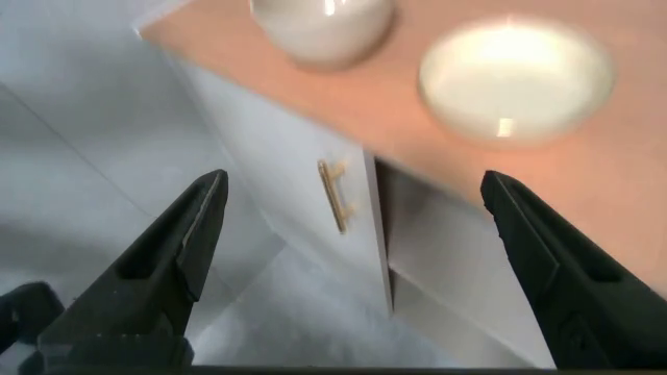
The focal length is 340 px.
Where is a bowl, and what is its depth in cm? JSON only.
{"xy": [327, 31], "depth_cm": 32.0}
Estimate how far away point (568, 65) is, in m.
0.287
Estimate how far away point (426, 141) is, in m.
0.293
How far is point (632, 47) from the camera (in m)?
0.300
